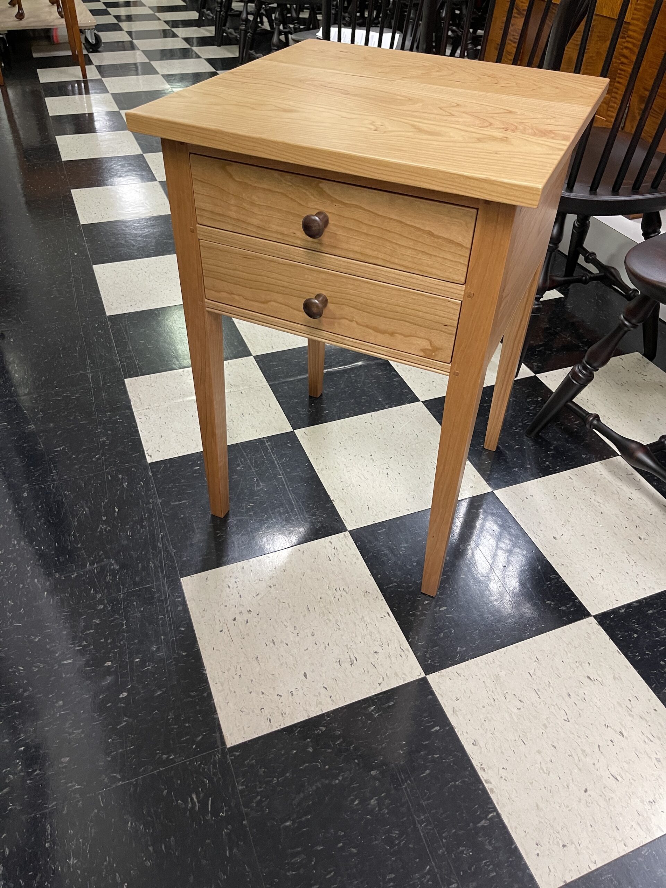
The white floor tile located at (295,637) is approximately 28.9 centimetres in width.
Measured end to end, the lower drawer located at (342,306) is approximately 32.9 centimetres.
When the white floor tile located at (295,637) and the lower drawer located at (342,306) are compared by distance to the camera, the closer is the lower drawer.
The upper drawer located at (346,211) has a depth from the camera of 108.2 centimetres.
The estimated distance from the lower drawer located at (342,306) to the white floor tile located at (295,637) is 50.2 centimetres.
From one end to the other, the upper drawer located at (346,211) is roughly 33.5 centimetres.
